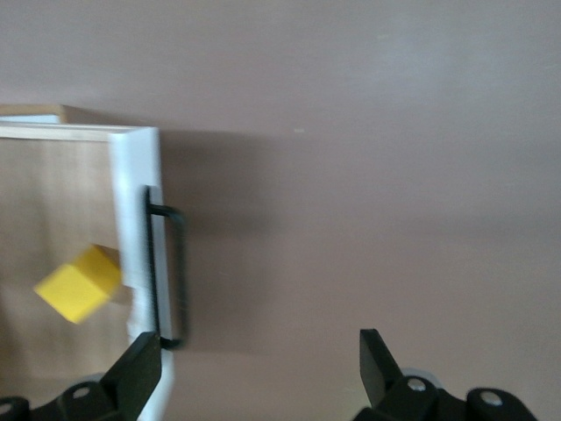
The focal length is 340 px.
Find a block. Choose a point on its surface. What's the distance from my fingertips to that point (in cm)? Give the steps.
Where the fingertips would meet: pixel (260, 335), depth ≈ 16.4 cm
Block: pixel (79, 282), depth ≈ 34.0 cm
Ahead = object depth - fingertip depth = 34.0 - 16.4 = 17.6 cm
Right of the fingertips ≈ -19.5 cm
Down from the fingertips ≈ 1.2 cm
Distance = sqrt(ahead^2 + right^2 + down^2) = sqrt(17.6^2 + (-19.5)^2 + 1.2^2) = 26.3 cm
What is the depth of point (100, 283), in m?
0.346
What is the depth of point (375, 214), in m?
0.485
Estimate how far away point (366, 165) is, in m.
0.464
